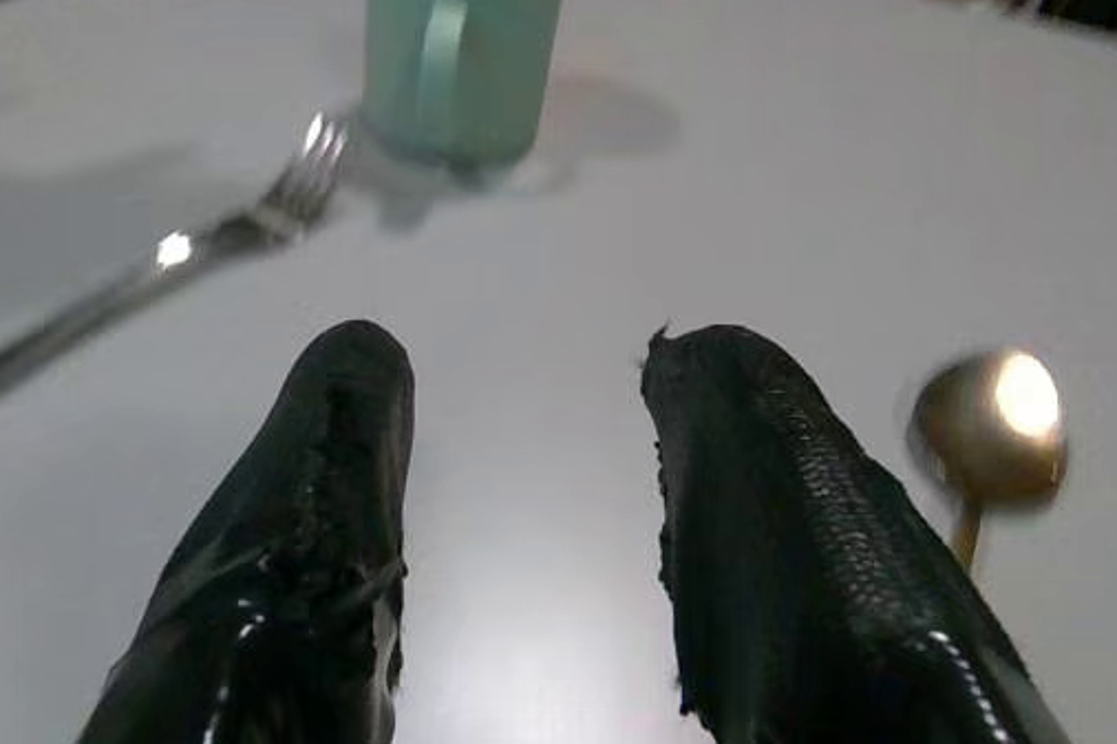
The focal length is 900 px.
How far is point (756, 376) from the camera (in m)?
0.076
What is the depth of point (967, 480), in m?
0.258
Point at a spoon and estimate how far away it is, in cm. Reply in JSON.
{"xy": [992, 420], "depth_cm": 26.5}
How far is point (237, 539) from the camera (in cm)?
6.3
